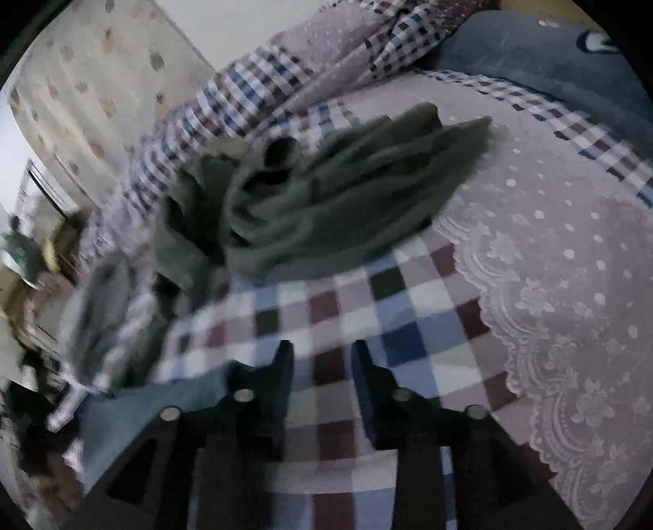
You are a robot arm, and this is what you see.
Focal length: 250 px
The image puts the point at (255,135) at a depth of 529 mm.
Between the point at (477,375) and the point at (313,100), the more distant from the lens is the point at (313,100).
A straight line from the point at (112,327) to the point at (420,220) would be 534 mm long.
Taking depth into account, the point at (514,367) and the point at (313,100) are 628 mm apart.
